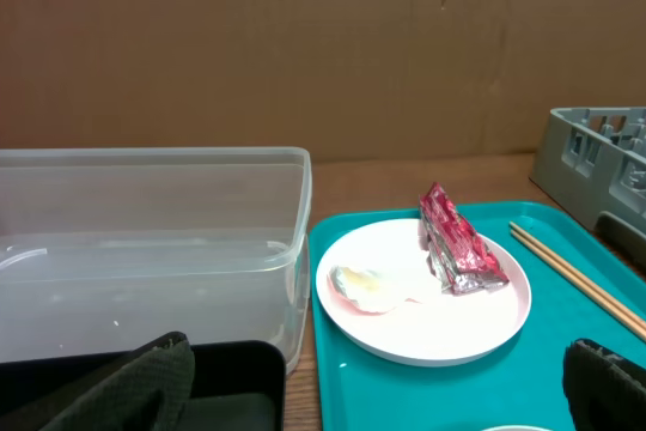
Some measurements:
Prompt: How much further along its pointing direction must the tool tip go to reach the level of the plate at (x=442, y=333)? Reply in plain English.
Response: For the fingertips to be even with the plate at (x=442, y=333), the arm must advance 167 mm.

Prompt: Which direction, left or right, aligns the end effector with the plate at (x=442, y=333)? Reply in plain English.
Response: Measured against the claw, the plate at (x=442, y=333) lies right.

